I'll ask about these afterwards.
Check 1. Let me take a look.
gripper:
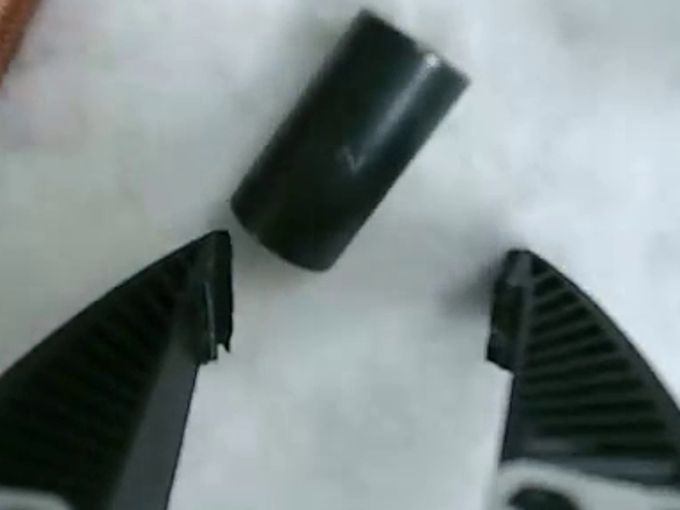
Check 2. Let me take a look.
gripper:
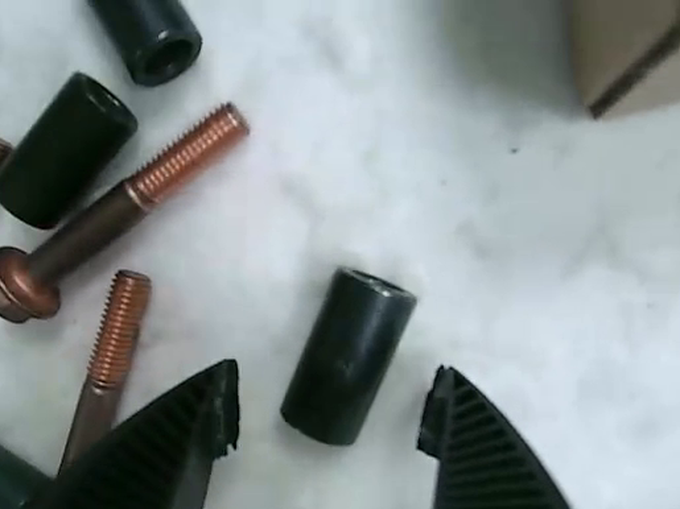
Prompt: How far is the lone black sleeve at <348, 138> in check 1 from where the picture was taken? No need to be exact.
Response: 5 inches

